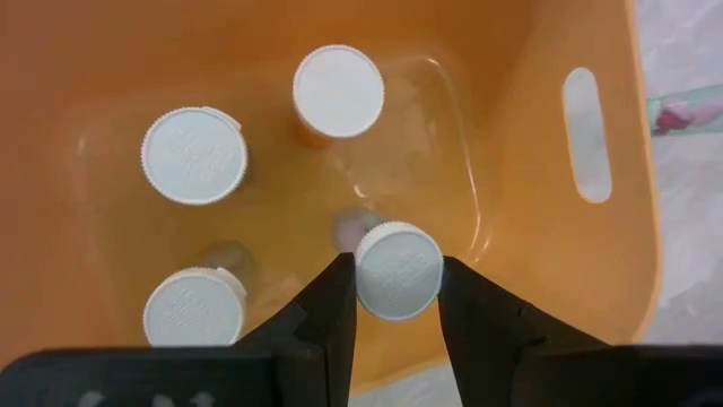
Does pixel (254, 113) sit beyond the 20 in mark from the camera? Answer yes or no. No
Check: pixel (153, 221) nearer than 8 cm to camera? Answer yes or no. No
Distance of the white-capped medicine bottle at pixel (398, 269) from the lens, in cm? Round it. 10 cm
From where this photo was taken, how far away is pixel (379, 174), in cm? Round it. 18 cm
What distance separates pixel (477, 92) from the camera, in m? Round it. 0.17 m
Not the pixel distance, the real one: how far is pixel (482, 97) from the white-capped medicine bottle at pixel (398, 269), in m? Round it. 0.11 m
